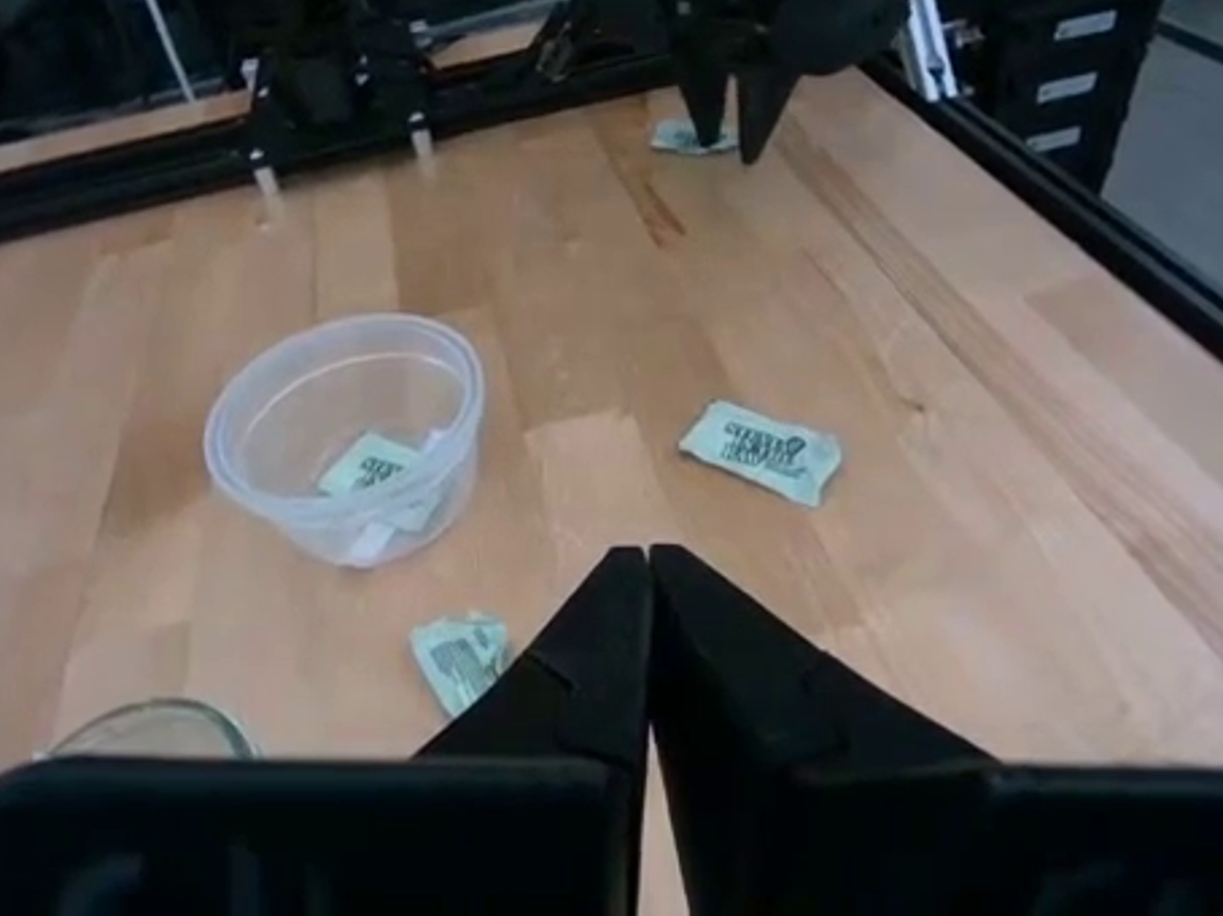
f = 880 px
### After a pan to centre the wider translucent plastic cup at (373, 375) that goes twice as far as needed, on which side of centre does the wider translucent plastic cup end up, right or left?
right

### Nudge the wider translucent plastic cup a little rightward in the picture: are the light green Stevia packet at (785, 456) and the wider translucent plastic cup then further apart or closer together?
closer together

